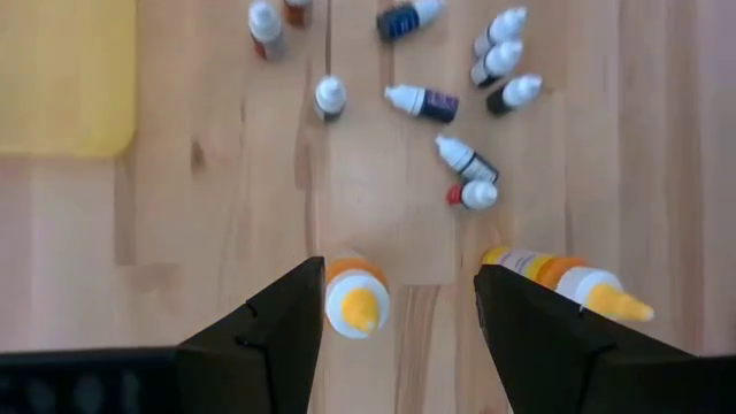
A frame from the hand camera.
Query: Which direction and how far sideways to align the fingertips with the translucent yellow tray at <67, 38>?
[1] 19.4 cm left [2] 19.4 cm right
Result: 1
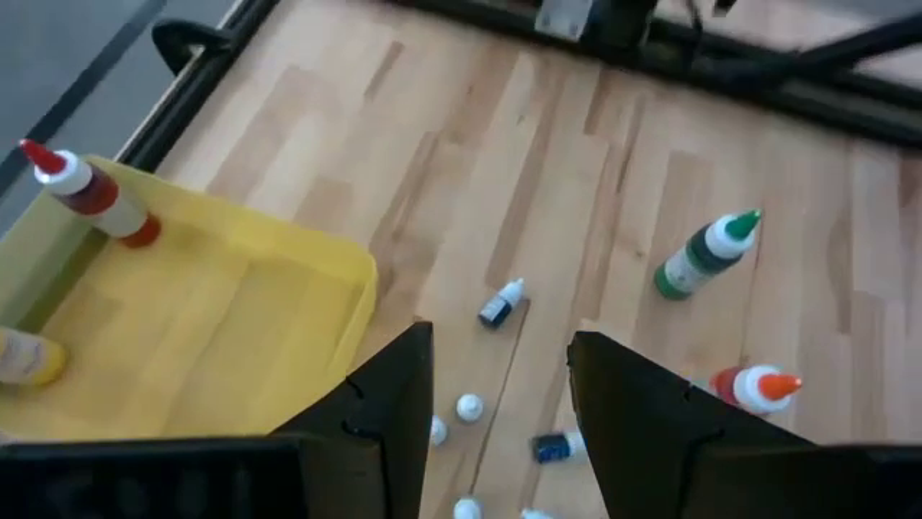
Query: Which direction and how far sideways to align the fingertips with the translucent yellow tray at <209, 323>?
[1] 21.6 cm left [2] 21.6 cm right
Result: 1
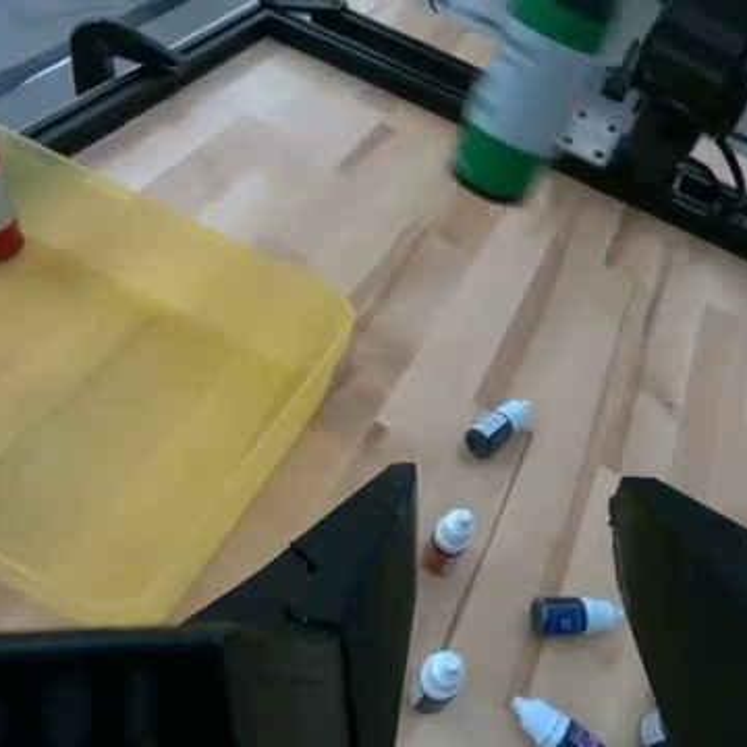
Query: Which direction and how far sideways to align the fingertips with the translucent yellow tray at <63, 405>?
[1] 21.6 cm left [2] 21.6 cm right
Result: 1
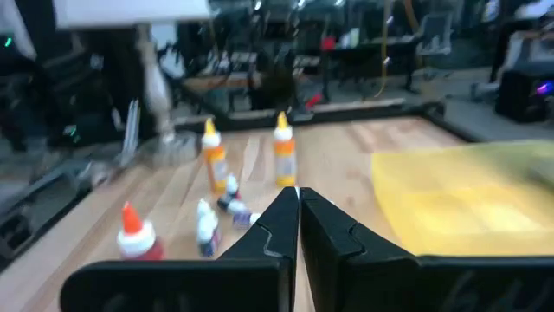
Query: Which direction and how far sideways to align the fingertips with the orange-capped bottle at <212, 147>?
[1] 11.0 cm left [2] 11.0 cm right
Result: 1
